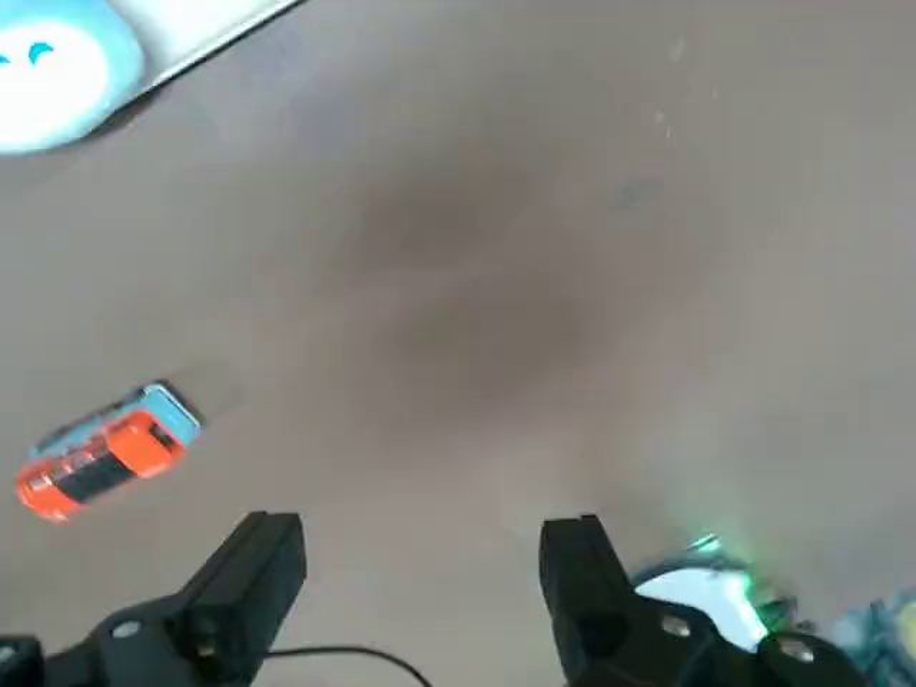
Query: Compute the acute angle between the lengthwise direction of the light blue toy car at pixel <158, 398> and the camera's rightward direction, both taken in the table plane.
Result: 6 deg.
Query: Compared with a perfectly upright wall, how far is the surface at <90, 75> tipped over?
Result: 61 deg.
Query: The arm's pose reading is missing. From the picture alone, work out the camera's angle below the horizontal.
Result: 60 deg.
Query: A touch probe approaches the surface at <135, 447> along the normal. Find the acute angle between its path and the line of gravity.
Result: 14 deg.
